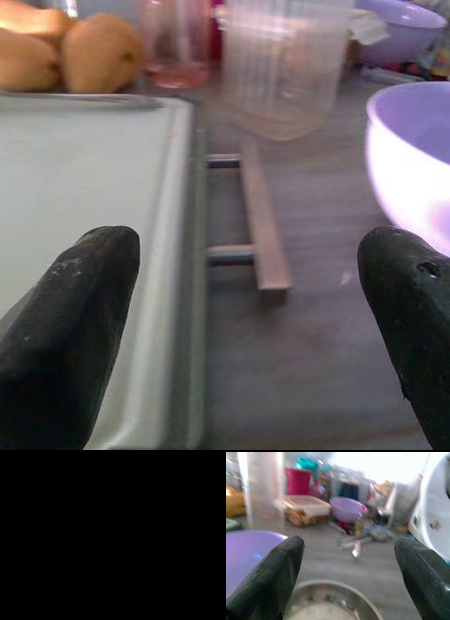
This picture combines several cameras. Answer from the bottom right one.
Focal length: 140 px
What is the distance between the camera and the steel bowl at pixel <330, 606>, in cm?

18.6 cm

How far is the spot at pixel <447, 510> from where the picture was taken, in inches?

14.7 in

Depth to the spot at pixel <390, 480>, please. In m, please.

0.596 m

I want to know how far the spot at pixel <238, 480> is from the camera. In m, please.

0.540 m

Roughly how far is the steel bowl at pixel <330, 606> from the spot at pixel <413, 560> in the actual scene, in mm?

147 mm

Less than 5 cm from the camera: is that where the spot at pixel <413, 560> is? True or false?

false

